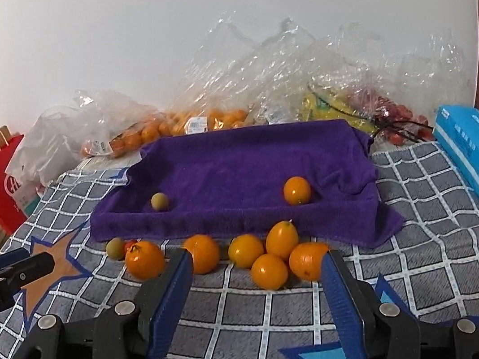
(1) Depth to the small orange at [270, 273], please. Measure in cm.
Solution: 23
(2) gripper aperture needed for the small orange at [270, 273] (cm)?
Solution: 3
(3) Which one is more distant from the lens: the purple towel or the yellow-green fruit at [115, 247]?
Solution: purple towel
